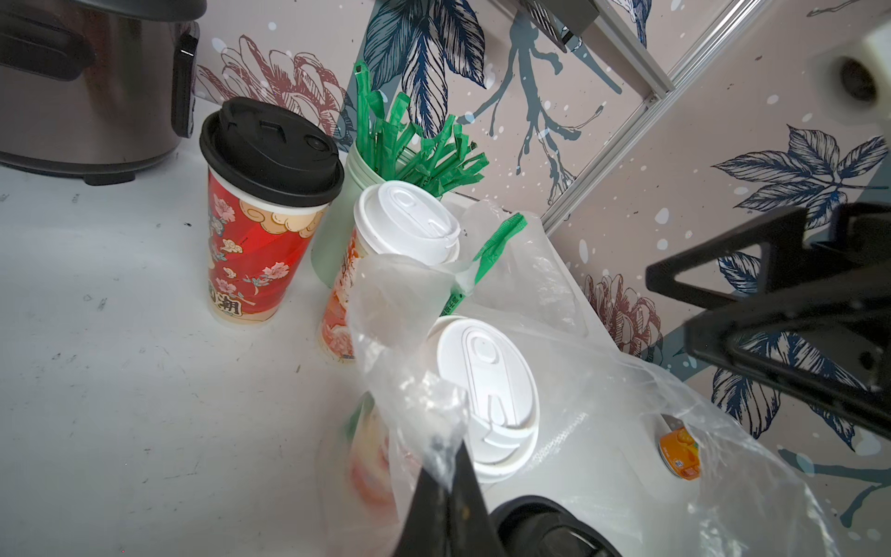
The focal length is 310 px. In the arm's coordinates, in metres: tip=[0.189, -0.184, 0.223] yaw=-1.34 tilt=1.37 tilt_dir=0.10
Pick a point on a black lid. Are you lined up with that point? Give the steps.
Black lid: pixel (267, 149)
Going straight down, the gripper lands: below the picture
Offset right in the picture ≈ -0.106 m
Offset up in the picture ≈ 0.151 m
Picture right, in the arm's axes = (cos(yaw), sin(yaw)) = (cos(-1.34), sin(-1.34)) = (0.229, -0.973)
Picture up, in the arm's axes = (-sin(yaw), cos(yaw)) = (0.973, 0.229)
Move = offset right × picture right + offset up × picture up = -0.106 × (0.229, -0.973) + 0.151 × (0.973, 0.229) = (0.123, 0.138) m
Target = tip + move = (0.189, -0.184) + (0.123, 0.138) = (0.312, -0.046) m
Length of the move = √(0.123² + 0.138²) = 0.185 m
Lined up (within 0.02 m)? 0.185 ≥ 0.02, so no
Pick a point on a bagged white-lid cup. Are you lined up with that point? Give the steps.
Bagged white-lid cup: pixel (403, 223)
Going straight down, the gripper lands: below the picture
Offset right in the picture ≈ -0.013 m
Offset up in the picture ≈ 0.151 m
Picture right, in the arm's axes = (cos(yaw), sin(yaw)) = (cos(-1.34), sin(-1.34)) = (0.229, -0.973)
Picture up, in the arm's axes = (-sin(yaw), cos(yaw)) = (0.973, 0.229)
Move = offset right × picture right + offset up × picture up = -0.013 × (0.229, -0.973) + 0.151 × (0.973, 0.229) = (0.144, 0.047) m
Target = tip + move = (0.189, -0.184) + (0.144, 0.047) = (0.333, -0.137) m
Length of the move = √(0.144² + 0.047²) = 0.151 m
Lined up (within 0.02 m)? 0.151 ≥ 0.02, so no
